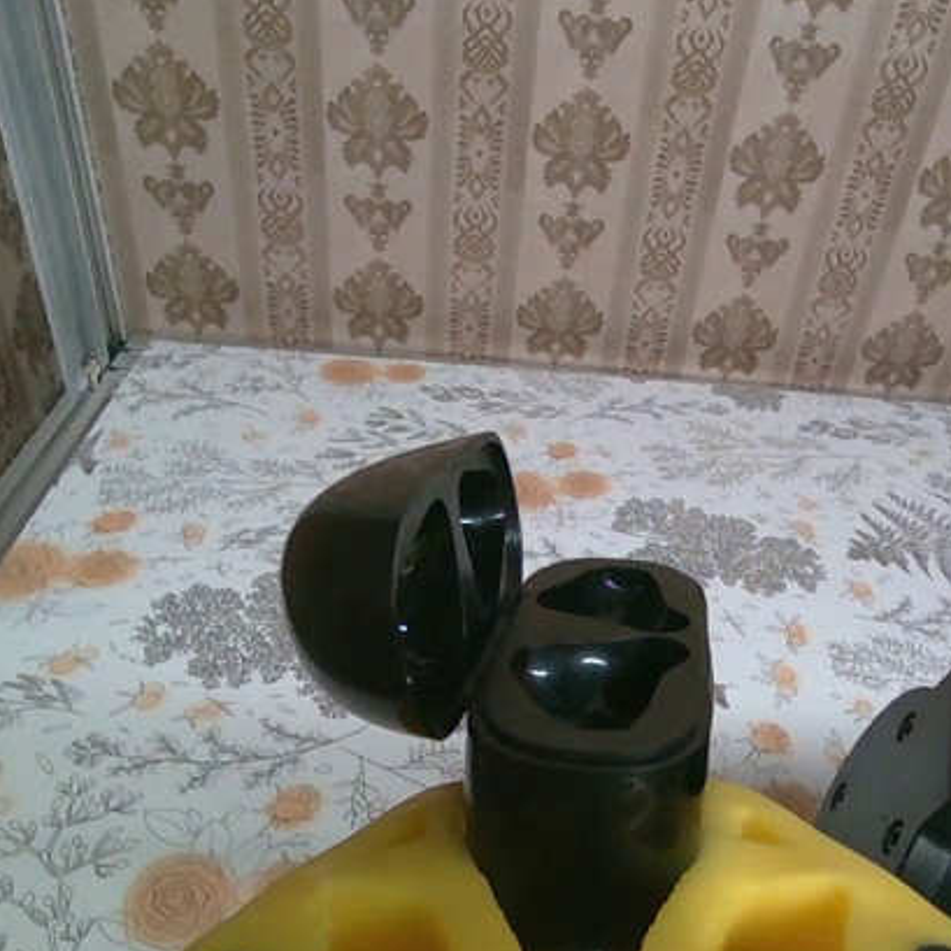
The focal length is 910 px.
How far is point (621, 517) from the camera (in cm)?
56.5
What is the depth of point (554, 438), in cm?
62.6
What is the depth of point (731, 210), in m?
0.670
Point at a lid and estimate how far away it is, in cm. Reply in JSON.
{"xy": [403, 566], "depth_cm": 7.3}
